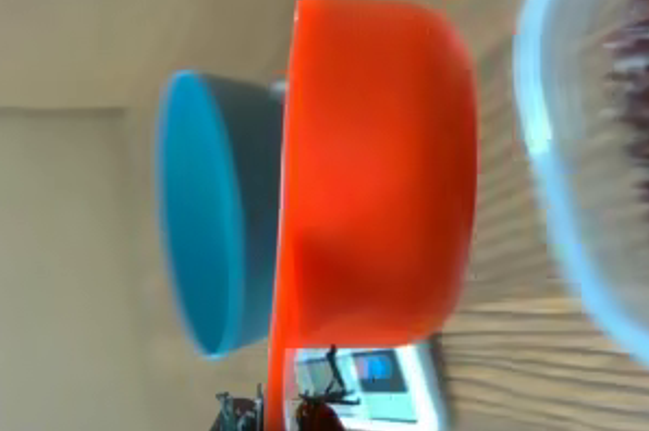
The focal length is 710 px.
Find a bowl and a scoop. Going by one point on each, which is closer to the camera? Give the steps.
Bowl: pixel (199, 210), depth: about 48.8 cm
Scoop: pixel (382, 173), depth: about 9.9 cm
Depths: 9.9 < 48.8
Closer: scoop
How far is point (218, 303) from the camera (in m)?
0.456
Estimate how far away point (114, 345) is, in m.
1.161
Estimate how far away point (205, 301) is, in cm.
45.8
